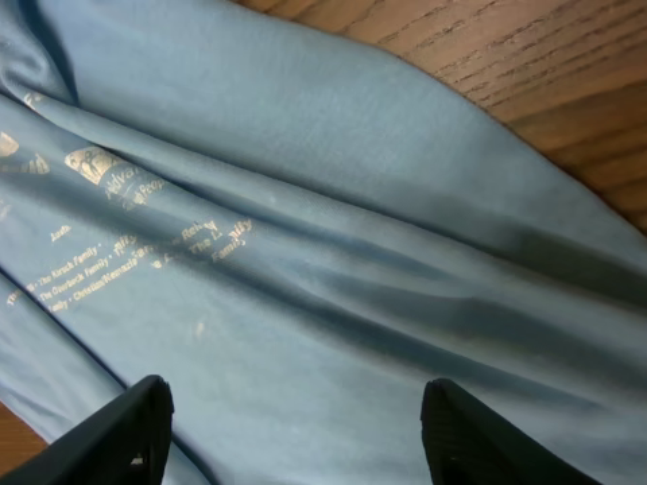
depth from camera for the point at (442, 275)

6.4 inches

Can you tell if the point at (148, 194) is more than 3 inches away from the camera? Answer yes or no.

yes

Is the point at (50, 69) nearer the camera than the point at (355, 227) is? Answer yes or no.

no

